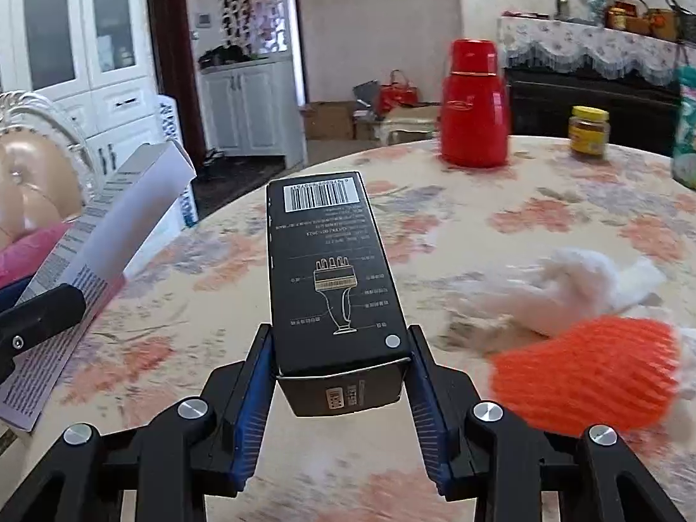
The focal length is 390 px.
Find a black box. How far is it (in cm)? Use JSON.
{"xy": [337, 315], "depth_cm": 11.2}
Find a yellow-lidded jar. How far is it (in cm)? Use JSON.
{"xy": [590, 124], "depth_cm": 65.4}
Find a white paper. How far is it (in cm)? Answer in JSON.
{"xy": [90, 258], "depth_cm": 14.9}
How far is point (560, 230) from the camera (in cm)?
44.1
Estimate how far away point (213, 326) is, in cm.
33.3
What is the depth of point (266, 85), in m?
3.066
